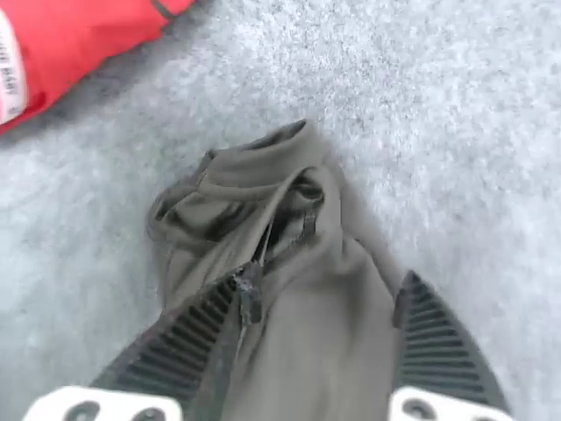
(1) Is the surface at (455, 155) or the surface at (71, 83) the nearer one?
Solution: surface at (71, 83)
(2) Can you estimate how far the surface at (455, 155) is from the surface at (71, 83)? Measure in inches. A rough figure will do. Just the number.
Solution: 8
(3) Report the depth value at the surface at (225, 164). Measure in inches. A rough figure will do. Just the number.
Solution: 8
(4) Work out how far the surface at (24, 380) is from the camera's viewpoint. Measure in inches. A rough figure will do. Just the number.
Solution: 8
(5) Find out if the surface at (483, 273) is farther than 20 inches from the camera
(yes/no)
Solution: no
